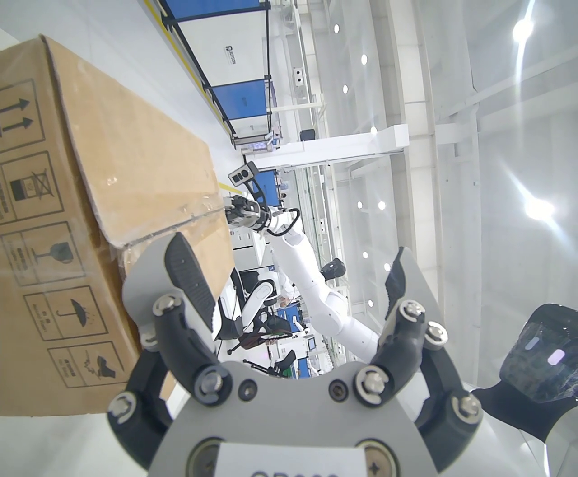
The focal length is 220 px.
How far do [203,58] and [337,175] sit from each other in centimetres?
483.0

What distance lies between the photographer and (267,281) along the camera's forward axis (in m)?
2.067

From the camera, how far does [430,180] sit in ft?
13.856

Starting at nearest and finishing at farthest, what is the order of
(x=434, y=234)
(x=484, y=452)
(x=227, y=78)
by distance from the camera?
(x=484, y=452) < (x=227, y=78) < (x=434, y=234)

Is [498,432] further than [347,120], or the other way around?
[347,120]

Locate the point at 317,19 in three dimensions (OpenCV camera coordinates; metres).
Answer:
(0.639, -6.459, 5.964)

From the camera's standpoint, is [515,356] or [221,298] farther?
[221,298]

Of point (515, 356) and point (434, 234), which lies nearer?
point (515, 356)

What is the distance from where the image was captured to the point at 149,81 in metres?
1.713

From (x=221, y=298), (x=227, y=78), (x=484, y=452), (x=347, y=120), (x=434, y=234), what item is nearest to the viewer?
(x=484, y=452)

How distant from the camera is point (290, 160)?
196.64 inches

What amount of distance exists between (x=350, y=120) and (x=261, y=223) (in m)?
7.298

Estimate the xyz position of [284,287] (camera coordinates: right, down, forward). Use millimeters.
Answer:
(-92, 441, 1932)

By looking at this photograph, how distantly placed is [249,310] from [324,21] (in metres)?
8.202

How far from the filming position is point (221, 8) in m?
2.091

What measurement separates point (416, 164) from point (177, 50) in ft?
14.014

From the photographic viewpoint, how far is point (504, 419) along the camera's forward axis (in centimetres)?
37.3

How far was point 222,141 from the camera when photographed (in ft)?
14.853

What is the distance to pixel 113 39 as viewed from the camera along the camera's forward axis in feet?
4.134

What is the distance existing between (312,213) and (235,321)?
543.6 cm

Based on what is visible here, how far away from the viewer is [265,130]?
5.815 metres

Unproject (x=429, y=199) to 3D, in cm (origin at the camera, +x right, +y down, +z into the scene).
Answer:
(268.5, -78.6, 426.3)

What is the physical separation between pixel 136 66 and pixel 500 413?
2.588m
